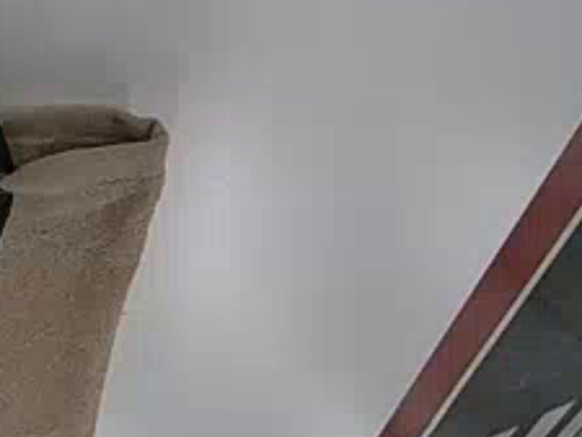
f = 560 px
Question: I'd like to know which is nearer the camera: the point at (x=334, y=337) or the point at (x=340, y=208). Format: JSON
Answer: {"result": "point at (x=340, y=208)"}

Question: The point at (x=479, y=265) is how far from the camera? (Unit: inches) No need to be exact. Format: JSON
Answer: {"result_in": 21}

Question: Determine whether the point at (x=469, y=246) is positioned at a distance of less than 10 in from the camera. Format: JSON
Answer: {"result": false}

Question: what depth is the point at (x=115, y=376) at
(Unit: inches) No need to be exact. Format: JSON
Answer: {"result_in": 13}

Question: From this vantage point, how far off is the point at (x=177, y=381)? (Unit: inches) No need to be exact. Format: JSON
Answer: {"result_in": 14}

Question: How much distance separates the camera from the point at (x=151, y=81)? (Unit: inches) No need to be exact. Format: JSON
Answer: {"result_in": 9}

Question: What's the 3D distance the point at (x=177, y=381) to the point at (x=479, y=265)? (Unit: inches) No need to be exact. Format: JSON
Answer: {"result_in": 11}

